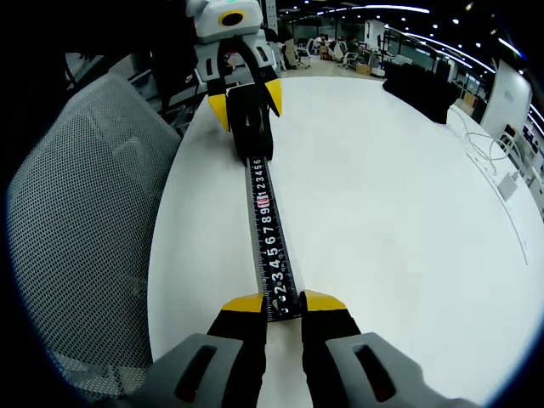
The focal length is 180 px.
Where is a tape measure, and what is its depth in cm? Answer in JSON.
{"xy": [273, 263], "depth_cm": 13.4}
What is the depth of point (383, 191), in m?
0.17
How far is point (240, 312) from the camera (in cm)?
7.7
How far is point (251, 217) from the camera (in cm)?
16.6
